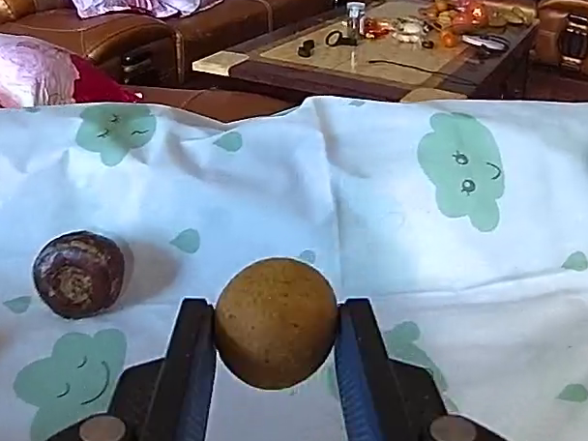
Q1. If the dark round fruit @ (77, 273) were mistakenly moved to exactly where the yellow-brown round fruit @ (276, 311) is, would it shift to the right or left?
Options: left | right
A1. right

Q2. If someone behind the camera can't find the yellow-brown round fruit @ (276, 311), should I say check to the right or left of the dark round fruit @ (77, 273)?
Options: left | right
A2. right

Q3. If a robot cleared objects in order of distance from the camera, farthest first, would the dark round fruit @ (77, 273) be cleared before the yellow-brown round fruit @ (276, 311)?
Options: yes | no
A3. yes

